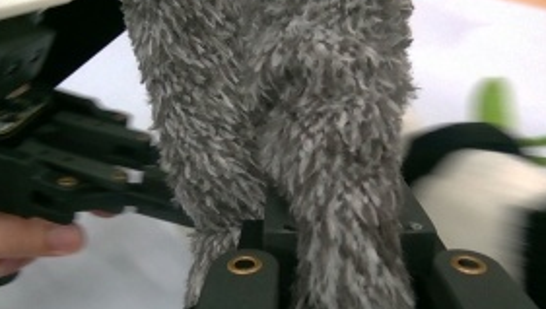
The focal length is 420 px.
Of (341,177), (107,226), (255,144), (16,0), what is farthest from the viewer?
(107,226)

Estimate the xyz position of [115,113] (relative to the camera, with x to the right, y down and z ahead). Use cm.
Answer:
(-8.5, -2.2, 23.6)

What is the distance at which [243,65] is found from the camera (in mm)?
94

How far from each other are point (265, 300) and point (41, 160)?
6.03 inches

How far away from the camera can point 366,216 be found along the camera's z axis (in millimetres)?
71

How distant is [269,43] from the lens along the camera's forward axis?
8.6 centimetres

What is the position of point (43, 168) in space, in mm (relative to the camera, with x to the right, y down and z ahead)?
(-96, 6, 181)

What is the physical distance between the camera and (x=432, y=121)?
304 mm

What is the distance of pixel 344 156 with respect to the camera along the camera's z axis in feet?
0.247

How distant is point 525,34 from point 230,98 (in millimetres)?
321

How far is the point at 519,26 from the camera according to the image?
332 mm

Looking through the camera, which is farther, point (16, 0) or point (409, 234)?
point (16, 0)

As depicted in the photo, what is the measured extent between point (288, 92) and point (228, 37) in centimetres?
2.4

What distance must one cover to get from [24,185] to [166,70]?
0.115m

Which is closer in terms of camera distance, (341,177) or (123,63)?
(341,177)

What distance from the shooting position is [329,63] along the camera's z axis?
78mm

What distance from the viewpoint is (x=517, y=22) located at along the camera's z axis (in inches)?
13.20
